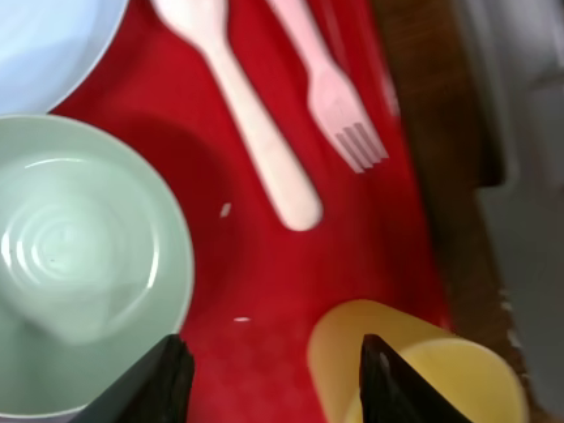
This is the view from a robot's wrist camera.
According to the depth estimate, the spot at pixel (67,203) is 201 mm from the camera.
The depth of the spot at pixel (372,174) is 229 mm.
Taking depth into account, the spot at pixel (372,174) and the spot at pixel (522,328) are 139 mm apart.
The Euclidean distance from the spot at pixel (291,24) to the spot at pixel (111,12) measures 83 mm.
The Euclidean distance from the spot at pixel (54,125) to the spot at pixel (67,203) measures 50 mm.
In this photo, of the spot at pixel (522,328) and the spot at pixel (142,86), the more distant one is the spot at pixel (522,328).
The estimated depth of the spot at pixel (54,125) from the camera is 163 mm.
